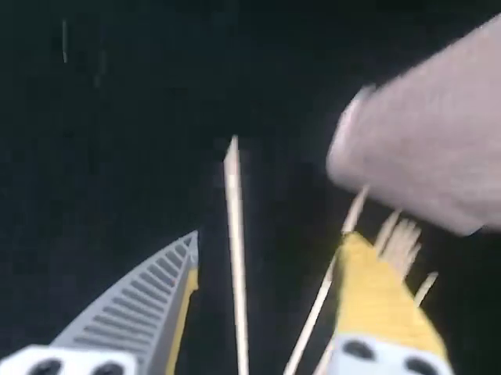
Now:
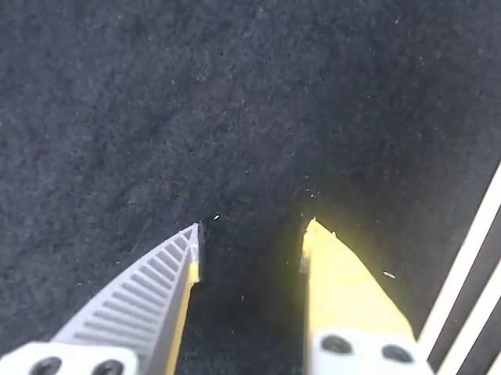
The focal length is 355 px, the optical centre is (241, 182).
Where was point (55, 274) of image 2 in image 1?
[92, 299]
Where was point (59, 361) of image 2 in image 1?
on the gripper
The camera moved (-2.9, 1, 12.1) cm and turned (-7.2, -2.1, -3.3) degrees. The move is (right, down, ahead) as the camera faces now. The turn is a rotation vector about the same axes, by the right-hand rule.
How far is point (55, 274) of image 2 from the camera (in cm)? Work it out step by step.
Same point in image 1: (92, 299)
Lens distortion: small
Without the rotation = (92, 299) rotated by (7.2, 2.1, 3.3) degrees = (106, 242)
Parallax in x = 106 - 55 = 51 px
Pixels from centre = 106 - 241 = -135 px
Depth = (focal length × move right - pixels from centre × move ahead) / parallax = (355 × (-2.9) - (-135) × 12.1) / 51 = (-1029.5 - (-1633.5)) / 51 = 604 / 51 = 11.8 cm
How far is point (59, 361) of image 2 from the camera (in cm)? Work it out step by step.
Same point in image 1: it moves with the camera, so can't triangulate
Depth ≈ 6.8 cm
